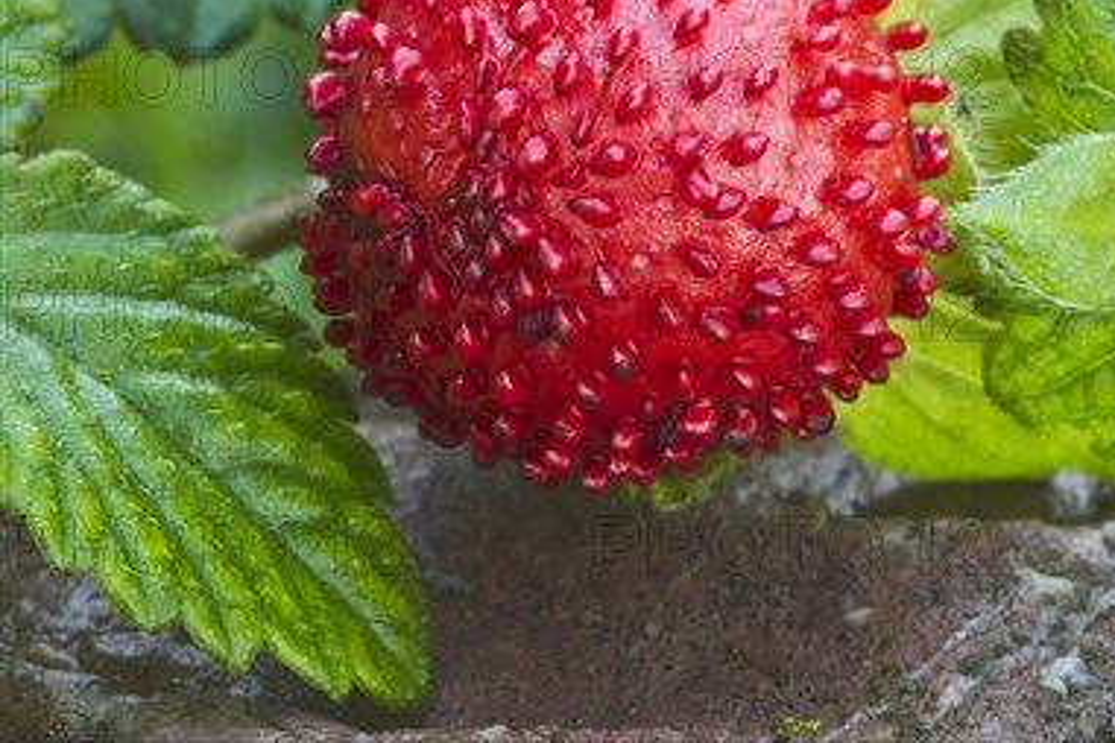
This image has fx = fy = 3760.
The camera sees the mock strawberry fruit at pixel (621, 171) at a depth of 73 mm.
